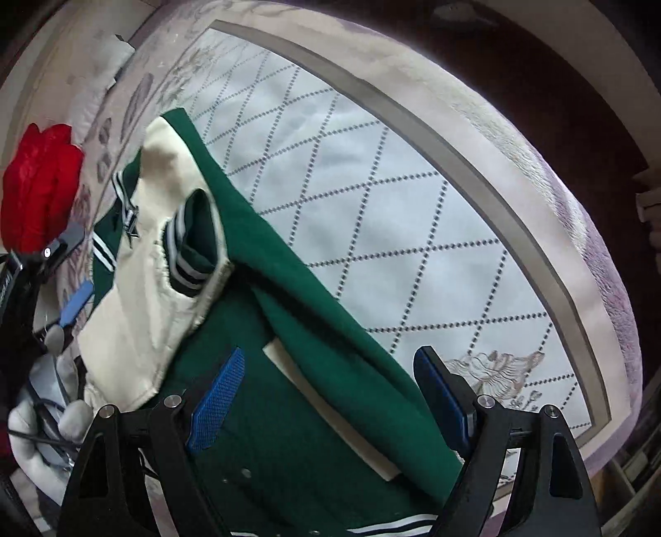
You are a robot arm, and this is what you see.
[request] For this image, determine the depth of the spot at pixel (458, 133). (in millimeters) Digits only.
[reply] 185
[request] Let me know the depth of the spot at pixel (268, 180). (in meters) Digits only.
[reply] 0.260
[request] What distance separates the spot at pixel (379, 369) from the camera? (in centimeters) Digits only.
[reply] 20.6
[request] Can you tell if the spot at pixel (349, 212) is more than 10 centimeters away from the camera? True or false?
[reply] true
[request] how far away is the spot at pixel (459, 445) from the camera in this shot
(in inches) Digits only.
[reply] 2.4
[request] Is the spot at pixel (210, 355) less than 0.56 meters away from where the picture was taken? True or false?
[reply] true
